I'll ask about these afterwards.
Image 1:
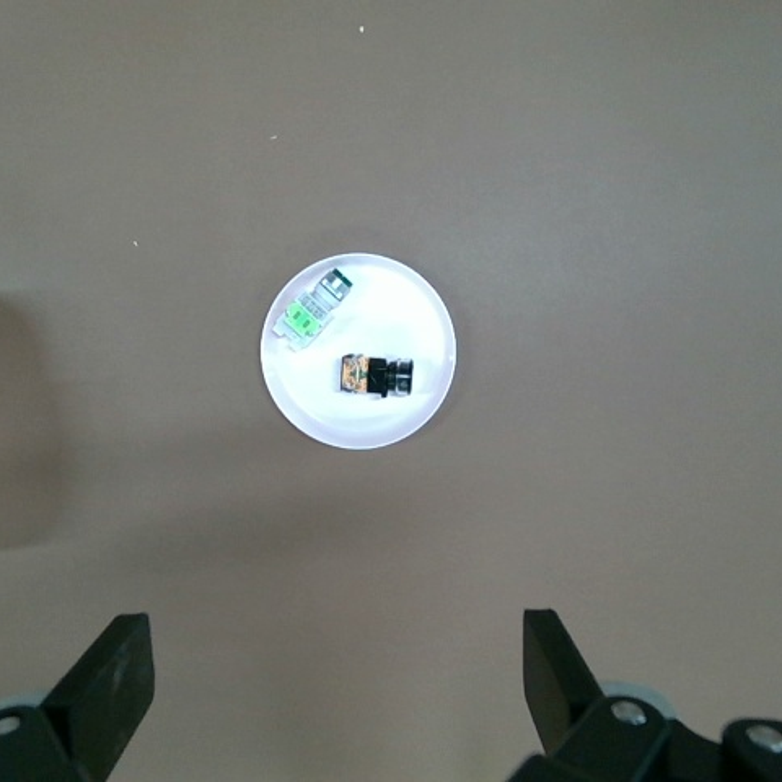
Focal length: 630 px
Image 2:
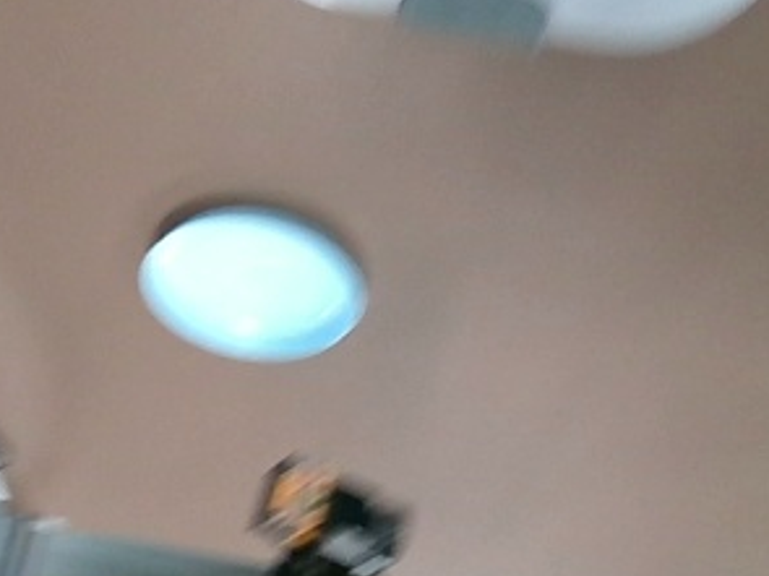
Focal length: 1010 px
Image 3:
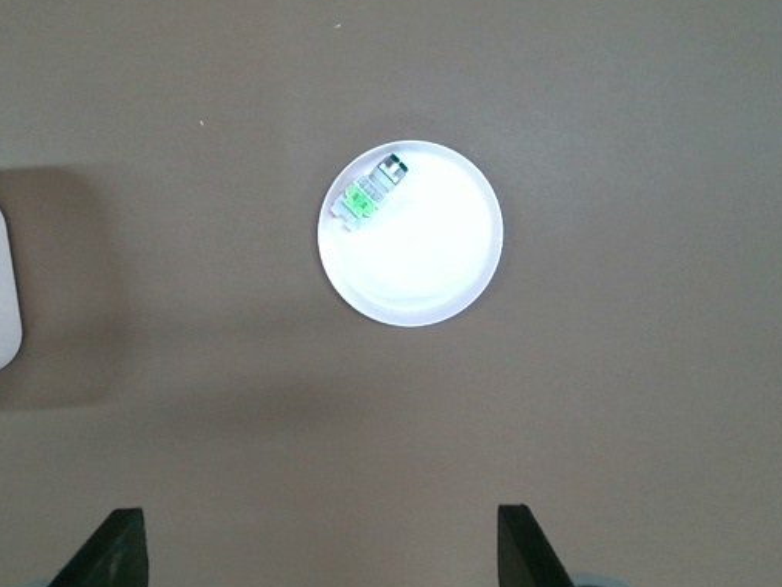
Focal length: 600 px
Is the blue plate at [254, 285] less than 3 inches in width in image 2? no
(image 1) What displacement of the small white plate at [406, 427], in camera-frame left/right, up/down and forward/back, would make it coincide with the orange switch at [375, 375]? left: 1.2 inches / up: 2.0 inches / back: 0.6 inches
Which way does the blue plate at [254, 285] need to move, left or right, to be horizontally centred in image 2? right
